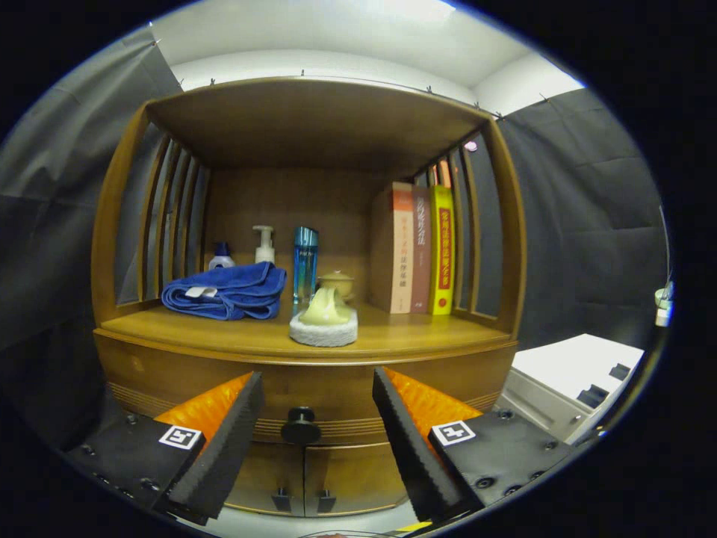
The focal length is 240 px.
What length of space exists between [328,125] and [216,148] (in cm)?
24.8

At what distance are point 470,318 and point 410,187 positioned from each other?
303mm

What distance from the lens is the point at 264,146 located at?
436 millimetres

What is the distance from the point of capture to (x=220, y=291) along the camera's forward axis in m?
0.325

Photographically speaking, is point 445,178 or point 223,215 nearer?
point 445,178

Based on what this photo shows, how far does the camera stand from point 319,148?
0.468 meters

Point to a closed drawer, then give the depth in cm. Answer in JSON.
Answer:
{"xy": [193, 373], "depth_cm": 19.2}

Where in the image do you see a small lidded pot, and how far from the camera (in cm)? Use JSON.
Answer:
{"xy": [335, 282], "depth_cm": 51.5}

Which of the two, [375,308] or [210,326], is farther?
[375,308]

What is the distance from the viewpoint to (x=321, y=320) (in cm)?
25.4

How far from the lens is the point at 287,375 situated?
0.215 metres

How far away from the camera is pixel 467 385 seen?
25.9 cm

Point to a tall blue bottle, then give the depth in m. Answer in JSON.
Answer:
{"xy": [305, 265], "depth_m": 0.531}

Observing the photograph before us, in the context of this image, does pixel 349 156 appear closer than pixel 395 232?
No

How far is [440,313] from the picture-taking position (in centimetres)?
44.8

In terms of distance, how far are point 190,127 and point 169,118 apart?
55 millimetres

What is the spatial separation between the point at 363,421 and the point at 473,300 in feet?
0.933

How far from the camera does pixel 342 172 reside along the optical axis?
607mm

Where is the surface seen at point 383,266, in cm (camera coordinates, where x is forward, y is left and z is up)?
(50.3, -5.2, 0.6)

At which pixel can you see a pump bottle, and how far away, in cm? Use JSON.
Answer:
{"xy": [263, 244], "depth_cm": 53.3}

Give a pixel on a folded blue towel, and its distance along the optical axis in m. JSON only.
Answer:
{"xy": [225, 291], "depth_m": 0.326}

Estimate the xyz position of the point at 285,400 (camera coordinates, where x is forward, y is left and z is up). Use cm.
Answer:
(21.4, 7.1, -16.0)

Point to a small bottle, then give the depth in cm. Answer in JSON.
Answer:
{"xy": [220, 255], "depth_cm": 50.1}
